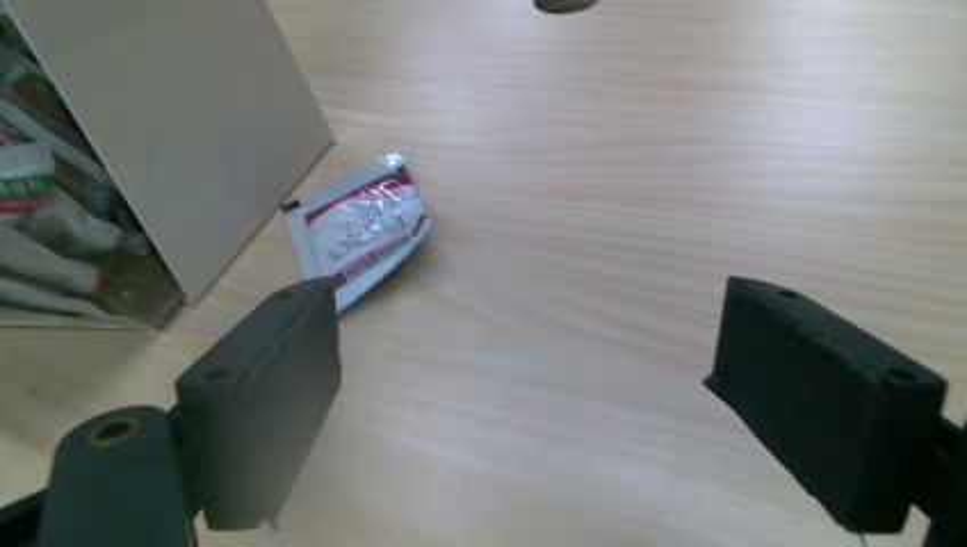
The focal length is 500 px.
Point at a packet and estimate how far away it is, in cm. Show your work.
Location: (361, 224)
Edge pixels: (298, 265), (421, 204)
Apparent span = sqrt((421 - 298)^2 + (265 - 204)^2) = 137 px
Real span ≈ 6.7 cm
Depth = focal length * real span / apparent span = 500 * 6.7 / 137 = 24.5 cm
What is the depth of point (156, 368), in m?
0.222
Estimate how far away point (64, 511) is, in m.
0.049
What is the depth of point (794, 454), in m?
0.078
